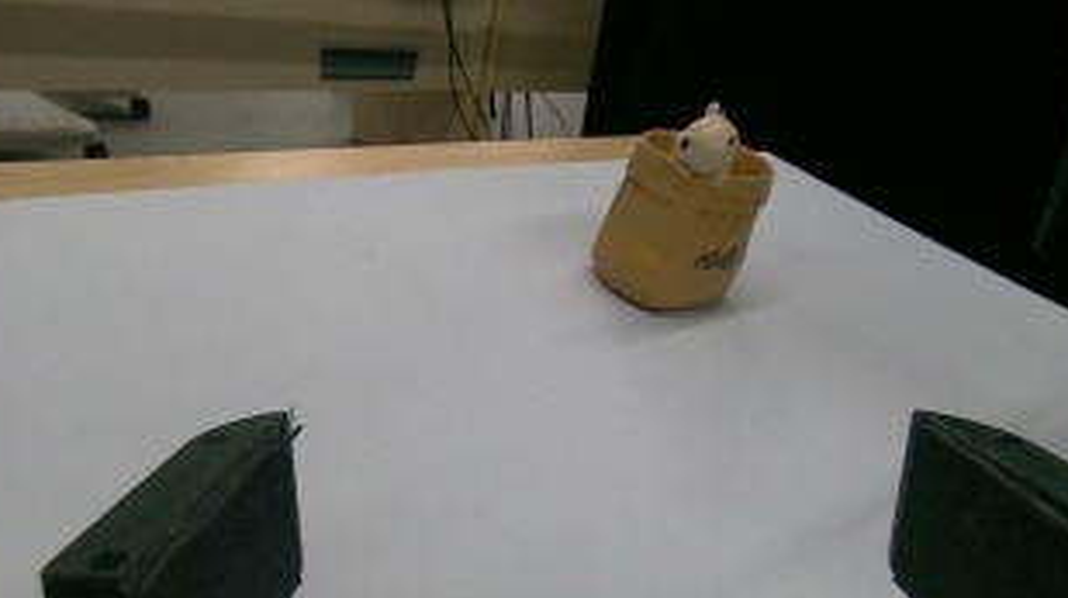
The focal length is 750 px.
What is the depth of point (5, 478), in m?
0.24
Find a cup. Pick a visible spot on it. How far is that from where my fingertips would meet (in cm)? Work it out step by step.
Where the fingertips would meet: pixel (579, 458), depth ≈ 11.4 cm
Cup: pixel (686, 229), depth ≈ 37.6 cm
Ahead = object depth - fingertip depth = 37.6 - 11.4 = 26.2 cm
Right of the fingertips ≈ 7.6 cm
Down from the fingertips ≈ -9.7 cm
Total distance = sqrt(ahead^2 + right^2 + down^2) = sqrt(26.2^2 + 7.6^2 + (-9.7)^2) = 29.0 cm
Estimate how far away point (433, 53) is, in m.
1.61
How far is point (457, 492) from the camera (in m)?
0.27
